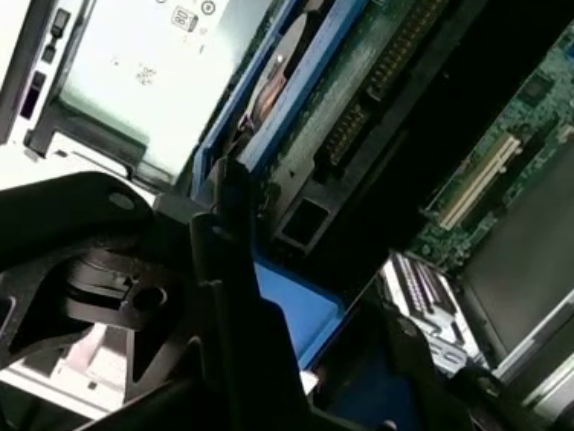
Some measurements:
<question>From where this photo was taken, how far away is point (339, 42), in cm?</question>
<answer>14 cm</answer>
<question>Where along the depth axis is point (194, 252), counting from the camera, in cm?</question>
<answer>11 cm</answer>
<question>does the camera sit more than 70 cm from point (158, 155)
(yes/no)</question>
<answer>no</answer>
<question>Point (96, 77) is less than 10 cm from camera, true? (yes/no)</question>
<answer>no</answer>
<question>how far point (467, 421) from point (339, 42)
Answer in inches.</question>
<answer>3 in</answer>
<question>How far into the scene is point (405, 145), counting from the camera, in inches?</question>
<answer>5 in</answer>
